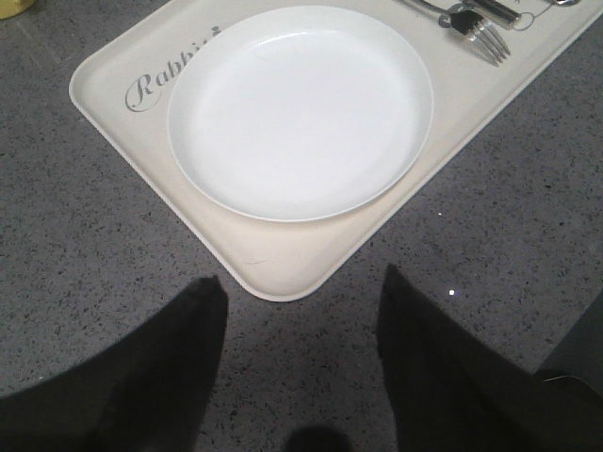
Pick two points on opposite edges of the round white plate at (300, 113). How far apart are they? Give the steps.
True size ≈ 18.4 cm
Edges: (169, 113), (431, 113)
Size in pixels = 431 - 169 = 262 px
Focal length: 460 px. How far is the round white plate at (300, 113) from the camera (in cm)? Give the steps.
Distance = focal length * true size / size in pixels = 460 * 18.4 / 262 = 32.3 cm
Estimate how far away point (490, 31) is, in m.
0.353
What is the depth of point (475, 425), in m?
0.072
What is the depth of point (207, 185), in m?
0.312
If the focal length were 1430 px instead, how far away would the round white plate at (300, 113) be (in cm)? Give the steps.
Distance = focal length * true size / size in pixels = 1430 * 18.4 / 262 = 100.4 cm
